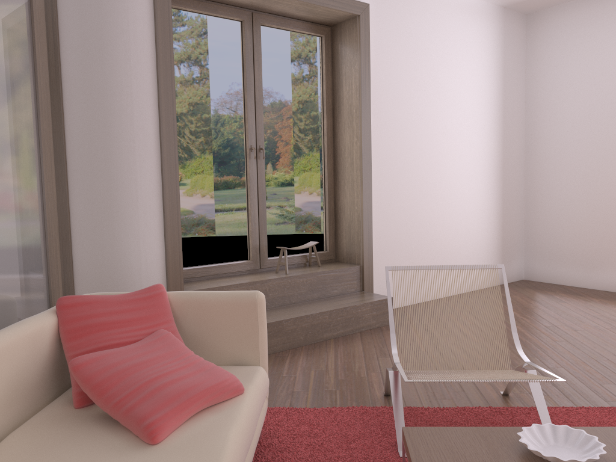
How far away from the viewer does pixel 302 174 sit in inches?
197

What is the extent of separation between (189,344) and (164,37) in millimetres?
2300

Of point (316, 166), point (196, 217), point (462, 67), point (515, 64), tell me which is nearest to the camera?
point (196, 217)

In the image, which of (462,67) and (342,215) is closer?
(342,215)

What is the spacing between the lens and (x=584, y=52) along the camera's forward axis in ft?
19.4

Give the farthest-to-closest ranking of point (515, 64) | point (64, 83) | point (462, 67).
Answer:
point (515, 64) > point (462, 67) > point (64, 83)

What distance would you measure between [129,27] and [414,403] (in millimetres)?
3020

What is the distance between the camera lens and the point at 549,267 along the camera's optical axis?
643cm

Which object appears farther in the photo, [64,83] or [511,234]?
[511,234]

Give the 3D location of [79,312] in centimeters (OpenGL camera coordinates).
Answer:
(-94, -33, -218)

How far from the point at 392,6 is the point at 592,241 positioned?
3413 mm

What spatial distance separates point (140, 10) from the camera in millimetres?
3641

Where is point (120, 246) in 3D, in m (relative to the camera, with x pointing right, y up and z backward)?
(-1.32, -0.11, -3.74)

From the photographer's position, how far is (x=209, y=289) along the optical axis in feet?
13.3

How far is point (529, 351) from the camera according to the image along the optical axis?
389 centimetres

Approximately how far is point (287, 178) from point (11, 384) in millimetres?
3326

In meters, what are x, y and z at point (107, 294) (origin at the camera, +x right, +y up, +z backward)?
(-0.94, -0.30, -2.50)

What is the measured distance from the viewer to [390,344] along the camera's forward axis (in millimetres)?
4130

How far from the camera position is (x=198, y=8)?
4268mm

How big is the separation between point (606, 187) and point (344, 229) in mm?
3021

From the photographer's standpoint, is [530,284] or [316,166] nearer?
[316,166]

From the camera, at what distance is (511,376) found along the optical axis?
2.43 m

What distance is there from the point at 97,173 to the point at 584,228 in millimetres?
5180
